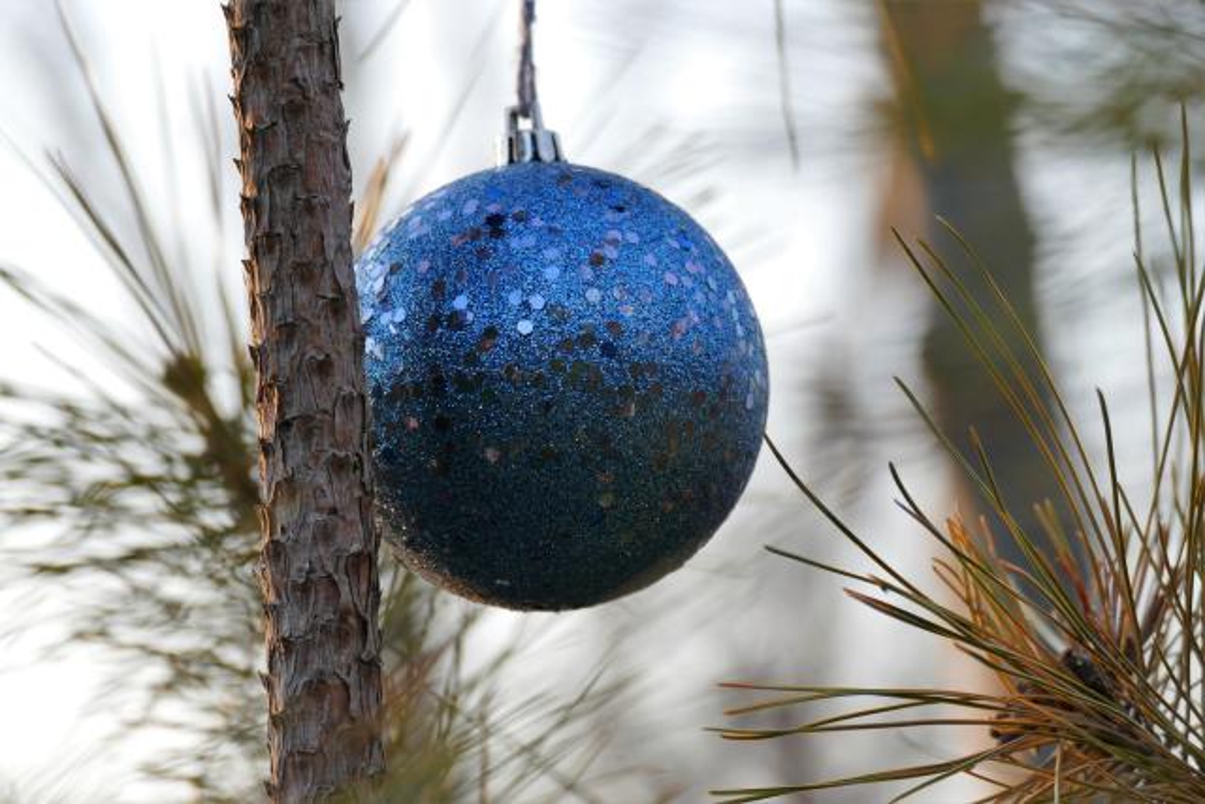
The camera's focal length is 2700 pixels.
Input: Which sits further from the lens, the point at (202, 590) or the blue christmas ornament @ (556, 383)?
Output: the point at (202, 590)
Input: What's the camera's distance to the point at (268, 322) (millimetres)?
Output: 364 mm
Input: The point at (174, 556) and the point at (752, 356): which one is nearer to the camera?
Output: the point at (752, 356)
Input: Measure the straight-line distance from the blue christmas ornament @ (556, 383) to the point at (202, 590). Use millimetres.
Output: 143 mm
